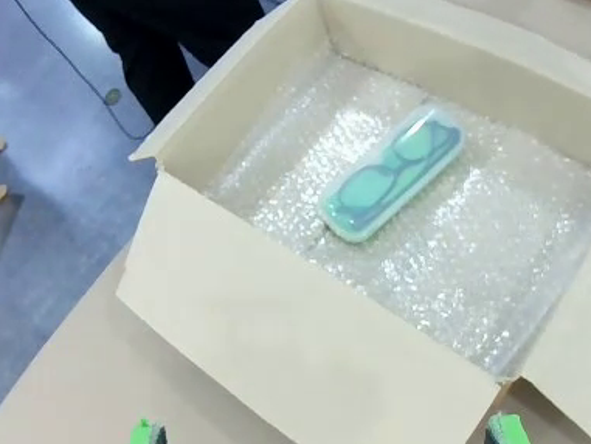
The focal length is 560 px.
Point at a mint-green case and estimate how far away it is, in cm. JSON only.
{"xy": [422, 146], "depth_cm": 52.1}
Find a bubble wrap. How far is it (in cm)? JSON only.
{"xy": [475, 261], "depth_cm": 48.9}
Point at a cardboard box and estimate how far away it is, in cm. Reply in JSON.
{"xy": [382, 402], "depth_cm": 39.4}
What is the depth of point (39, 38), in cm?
221.9
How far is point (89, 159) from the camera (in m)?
1.833
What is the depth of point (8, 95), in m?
2.103
